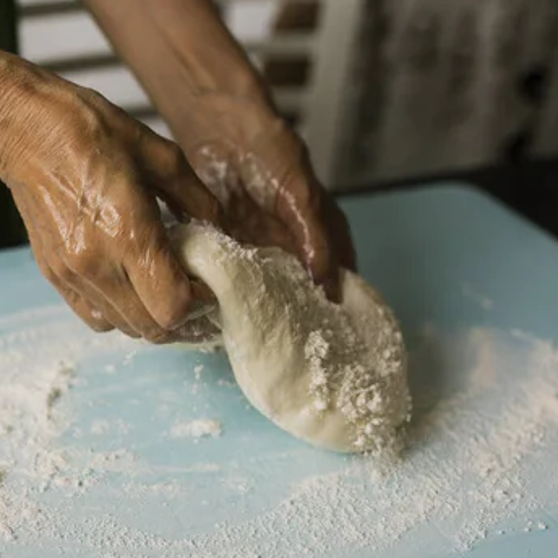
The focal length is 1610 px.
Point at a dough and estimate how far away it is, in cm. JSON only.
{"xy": [304, 343], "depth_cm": 85.8}
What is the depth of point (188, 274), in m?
0.830
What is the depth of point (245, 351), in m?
0.848
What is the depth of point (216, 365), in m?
0.928
